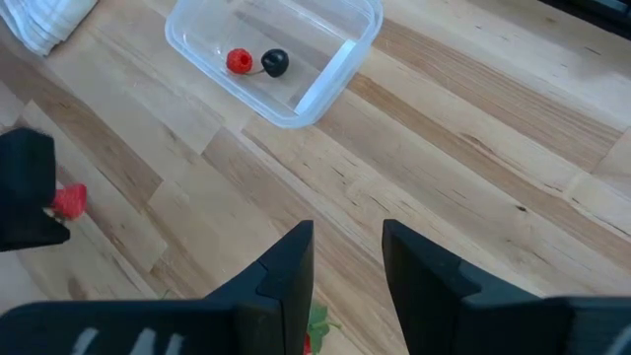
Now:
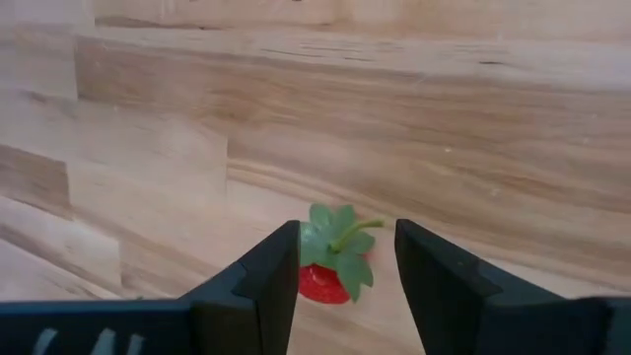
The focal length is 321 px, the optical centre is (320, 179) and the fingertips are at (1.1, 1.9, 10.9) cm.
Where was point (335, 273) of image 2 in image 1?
[308, 340]
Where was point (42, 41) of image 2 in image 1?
[199, 112]
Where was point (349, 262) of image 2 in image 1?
[315, 336]
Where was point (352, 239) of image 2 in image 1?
[322, 326]
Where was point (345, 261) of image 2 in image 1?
[314, 335]
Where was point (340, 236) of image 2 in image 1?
[318, 323]
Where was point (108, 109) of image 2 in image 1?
[217, 173]
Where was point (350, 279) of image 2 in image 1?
[313, 345]
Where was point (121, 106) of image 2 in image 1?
[226, 178]
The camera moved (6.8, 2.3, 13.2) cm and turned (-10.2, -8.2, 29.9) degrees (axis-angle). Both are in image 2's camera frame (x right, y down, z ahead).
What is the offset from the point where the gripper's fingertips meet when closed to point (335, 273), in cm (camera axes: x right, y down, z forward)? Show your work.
Same point in image 1: (308, 340)
Lens distortion: small
Corrected for the turn = (308, 340) rotated by (10.2, 8.2, -29.9) degrees = (416, 253)
Shift in x = 416 − 335 = 81 px
Pixels from centre = 416 − 320 = 96 px
Depth = (focal length × move right − pixels from centre × move ahead) ÷ shift = (321 × 6.8 − 96 × 13.2) ÷ 81 = (2182.8 − 1267.2) ÷ 81 = 915.6 ÷ 81 = 11.3 cm
Right of the camera = (x − centre x) × depth ÷ focal length = (335 − 320) × 11.3 ÷ 321 = 0.5 cm
Down from the camera = (y − centre y) × depth ÷ focal length = (273 − 179) × 11.3 ÷ 321 = 3.3 cm
Offset = (right, down, depth) − fingertips = (0.5, 3.3, 11.3) − (1.1, 1.9, 10.9) = (-0.6, 1.4, 0.4) cm
Between the fingers? maybe
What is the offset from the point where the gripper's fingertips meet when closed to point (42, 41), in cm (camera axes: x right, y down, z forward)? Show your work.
Same point in image 1: (199, 112)
Lens distortion: small
Corrected for the turn = (199, 112) rotated by (10.2, 8.2, -29.9) degrees = (213, 115)
Shift in x = 213 − 42 = 171 px
Pixels from centre = 213 − 320 = -107 px
Depth = (focal length × move right − pixels from centre × move ahead) ÷ shift = (321 × 6.8 − (-107) × 13.2) ÷ 171 = (2182.8 − (-1412.4)) ÷ 171 = 3595.2 ÷ 171 = 21.0 cm
Right of the camera ≈ -18.4 cm
Down from the camera ≈ -9.1 cm
Offset = (right, down, depth) − fingertips = (-18.4, -9.1, 21.0) − (1.1, 1.9, 10.9) = (-19.5, -11.0, 10.1) cm
Between the fingers? no
